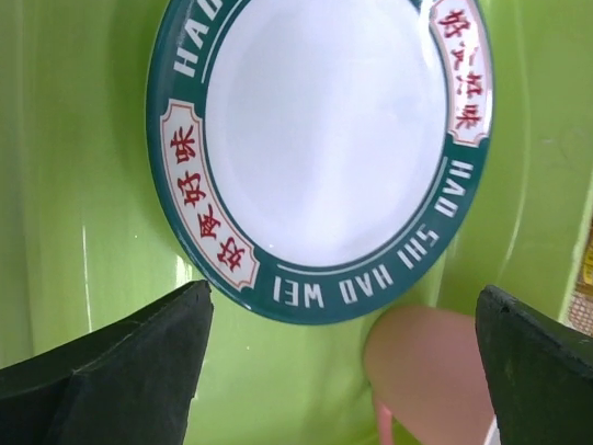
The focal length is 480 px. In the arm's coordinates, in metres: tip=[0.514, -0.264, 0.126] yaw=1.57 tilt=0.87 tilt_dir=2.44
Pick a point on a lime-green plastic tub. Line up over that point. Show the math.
Lime-green plastic tub: at (83, 252)
Where the gripper would land: (229, 243)
Gap right in the picture: about -0.056 m
Gap up in the picture: about 0.002 m
Picture right, in the arm's axes = (cos(yaw), sin(yaw)) = (cos(1.57), sin(1.57)) = (0.001, 1.000)
Picture up, in the arm's axes = (-sin(yaw), cos(yaw)) = (-1.000, 0.001)
Move = gap right * picture right + gap up * picture up = -0.056 * (0.001, 1.000) + 0.002 * (-1.000, 0.001) = (-0.002, -0.056) m
New position = tip + move = (0.514, -0.264) + (-0.002, -0.056) = (0.512, -0.320) m
Distance to move = sqrt((-0.002)^2 + (-0.056)^2) = 0.056 m
Lined up already (within 0.02 m)? 0.056 >= 0.02, so no
